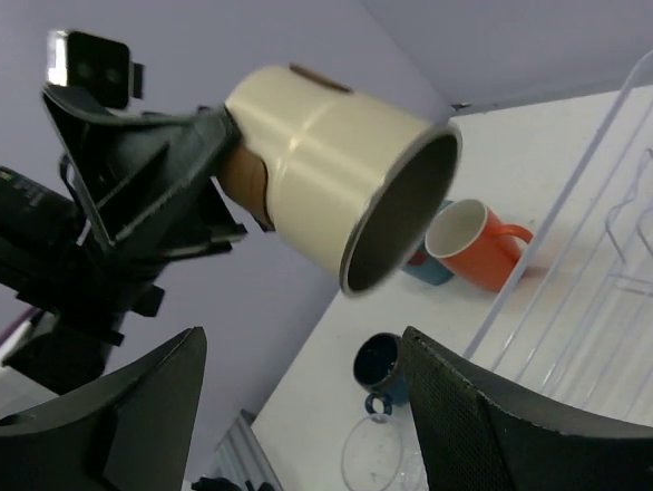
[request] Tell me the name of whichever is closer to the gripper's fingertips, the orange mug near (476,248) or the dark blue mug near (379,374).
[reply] the orange mug
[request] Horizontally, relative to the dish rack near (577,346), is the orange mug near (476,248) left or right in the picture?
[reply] left
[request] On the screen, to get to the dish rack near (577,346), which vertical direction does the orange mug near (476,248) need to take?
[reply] down
